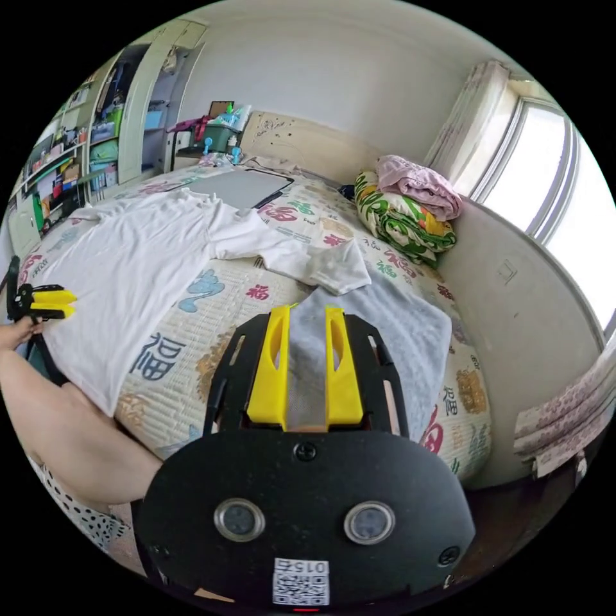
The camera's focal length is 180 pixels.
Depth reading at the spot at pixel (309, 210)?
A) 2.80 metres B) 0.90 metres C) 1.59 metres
C
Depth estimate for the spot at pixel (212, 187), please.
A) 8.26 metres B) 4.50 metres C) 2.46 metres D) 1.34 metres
D
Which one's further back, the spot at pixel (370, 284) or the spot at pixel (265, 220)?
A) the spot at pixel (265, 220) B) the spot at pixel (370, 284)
A
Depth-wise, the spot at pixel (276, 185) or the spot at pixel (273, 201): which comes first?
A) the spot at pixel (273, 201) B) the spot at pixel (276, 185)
A
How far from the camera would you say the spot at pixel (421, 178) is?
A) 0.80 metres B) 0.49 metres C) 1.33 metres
C
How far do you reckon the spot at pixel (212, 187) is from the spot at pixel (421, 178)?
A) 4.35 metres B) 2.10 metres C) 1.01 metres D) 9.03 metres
B
